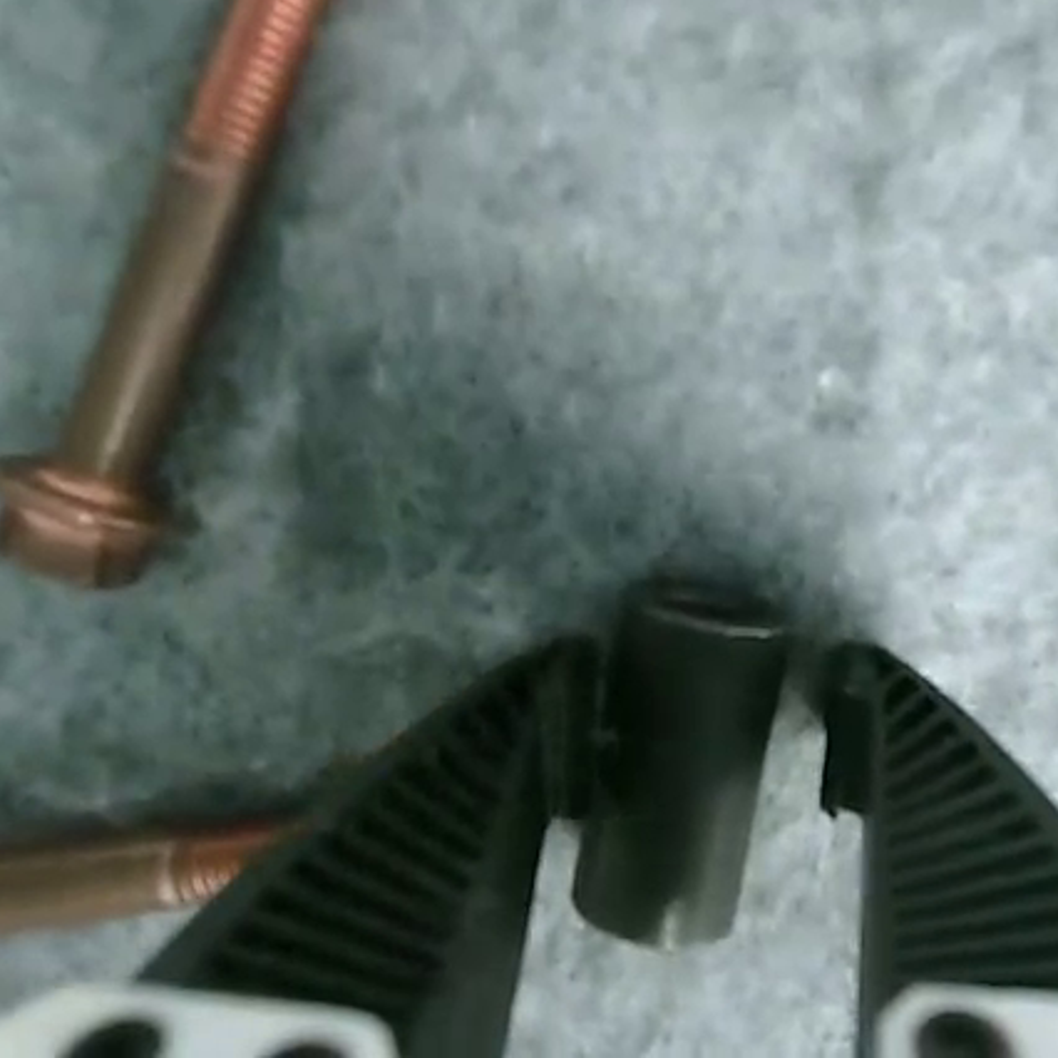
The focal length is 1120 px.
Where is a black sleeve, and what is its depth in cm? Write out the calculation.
Location: (676, 800)
Endpoints: (635, 939), (717, 591)
Apparent span = √((717 − 635)² + (939 − 591)²) = 358 px
True span ≈ 3.4 cm
Depth = focal length × true span / apparent span = 1120 × 3.4 / 358 = 10.6 cm
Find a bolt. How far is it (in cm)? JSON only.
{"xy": [167, 279], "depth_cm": 11.4}
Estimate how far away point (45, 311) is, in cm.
12.3
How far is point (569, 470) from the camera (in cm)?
11.8
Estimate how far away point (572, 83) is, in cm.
11.4
